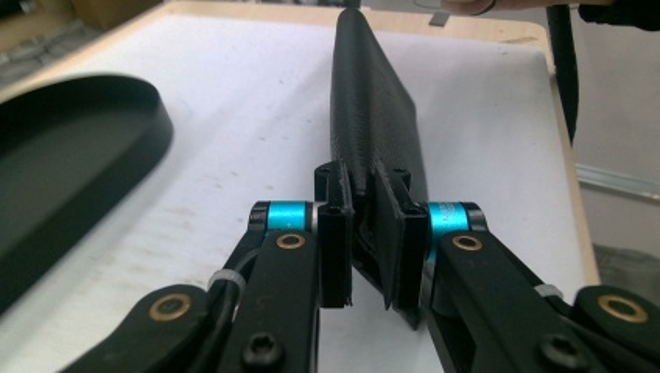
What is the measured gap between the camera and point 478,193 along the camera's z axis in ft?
0.725

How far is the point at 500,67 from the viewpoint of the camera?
333 mm

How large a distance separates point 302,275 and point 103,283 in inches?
7.15

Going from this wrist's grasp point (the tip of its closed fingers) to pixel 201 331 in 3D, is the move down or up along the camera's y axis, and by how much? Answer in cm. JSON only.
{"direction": "down", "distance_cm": 1.7}

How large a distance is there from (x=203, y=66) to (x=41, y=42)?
246.7 cm

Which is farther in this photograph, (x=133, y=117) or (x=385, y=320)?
(x=133, y=117)

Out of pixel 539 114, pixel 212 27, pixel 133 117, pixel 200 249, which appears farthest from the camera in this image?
pixel 212 27

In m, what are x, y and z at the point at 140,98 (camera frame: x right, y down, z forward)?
(-0.166, -0.076, 0.296)

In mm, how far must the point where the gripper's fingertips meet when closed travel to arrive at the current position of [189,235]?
140

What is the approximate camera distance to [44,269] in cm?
19.2

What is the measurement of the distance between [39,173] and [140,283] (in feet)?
0.500

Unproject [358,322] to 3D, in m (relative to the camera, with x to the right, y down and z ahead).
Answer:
(0.015, 0.069, 0.167)

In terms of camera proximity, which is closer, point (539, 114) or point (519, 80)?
point (539, 114)

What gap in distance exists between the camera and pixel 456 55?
355mm

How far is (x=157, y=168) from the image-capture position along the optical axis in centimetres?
25.5

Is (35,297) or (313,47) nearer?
(35,297)

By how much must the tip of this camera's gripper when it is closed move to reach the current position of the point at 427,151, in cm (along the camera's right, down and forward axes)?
(6.3, -3.2, 14.0)

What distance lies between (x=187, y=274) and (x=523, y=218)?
20.2 cm

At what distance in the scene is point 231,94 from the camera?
0.323 metres

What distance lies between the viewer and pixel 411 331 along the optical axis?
0.534 feet

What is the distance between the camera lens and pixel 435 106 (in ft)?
0.959

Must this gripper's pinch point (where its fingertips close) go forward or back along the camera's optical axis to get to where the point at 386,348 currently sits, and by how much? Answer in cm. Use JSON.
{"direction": "forward", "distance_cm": 4.6}

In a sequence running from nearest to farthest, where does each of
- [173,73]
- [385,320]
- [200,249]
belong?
[385,320] → [200,249] → [173,73]

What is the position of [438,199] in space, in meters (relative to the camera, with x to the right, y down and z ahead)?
(0.071, 0.010, 0.219)

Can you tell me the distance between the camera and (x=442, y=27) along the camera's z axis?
41.7cm

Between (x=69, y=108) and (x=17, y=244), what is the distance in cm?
18.6

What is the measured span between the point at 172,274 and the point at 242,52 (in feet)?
0.923
